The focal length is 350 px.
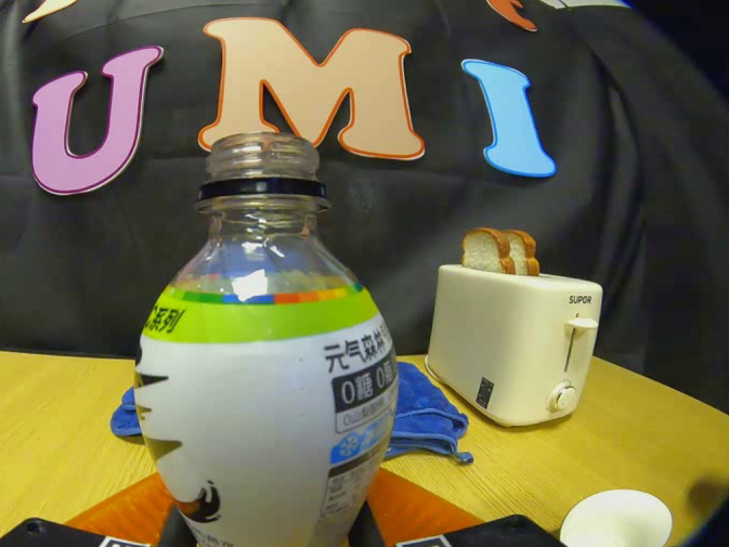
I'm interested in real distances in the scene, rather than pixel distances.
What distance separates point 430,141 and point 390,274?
28.5cm

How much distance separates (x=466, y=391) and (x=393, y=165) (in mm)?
415

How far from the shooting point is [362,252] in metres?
0.583

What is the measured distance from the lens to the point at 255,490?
6.0 centimetres

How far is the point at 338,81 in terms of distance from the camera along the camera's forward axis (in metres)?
0.513

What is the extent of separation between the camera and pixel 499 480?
22.8 cm

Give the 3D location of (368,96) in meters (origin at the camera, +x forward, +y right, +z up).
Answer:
(0.536, 0.027, 0.347)

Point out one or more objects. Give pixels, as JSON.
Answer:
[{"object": "water bottle", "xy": [264, 420]}]

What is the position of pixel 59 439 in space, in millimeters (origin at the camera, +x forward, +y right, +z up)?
(186, -267, -169)

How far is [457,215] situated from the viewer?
2.014 feet

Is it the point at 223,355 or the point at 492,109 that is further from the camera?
the point at 492,109

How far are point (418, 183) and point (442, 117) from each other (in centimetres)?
16.5

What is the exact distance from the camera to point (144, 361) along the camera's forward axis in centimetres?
6.3

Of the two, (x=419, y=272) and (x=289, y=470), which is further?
(x=419, y=272)

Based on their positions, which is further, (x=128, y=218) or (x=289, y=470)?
(x=128, y=218)

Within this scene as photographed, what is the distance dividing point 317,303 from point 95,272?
597 millimetres

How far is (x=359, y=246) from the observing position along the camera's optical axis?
1.902 feet

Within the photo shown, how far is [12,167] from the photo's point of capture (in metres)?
0.373
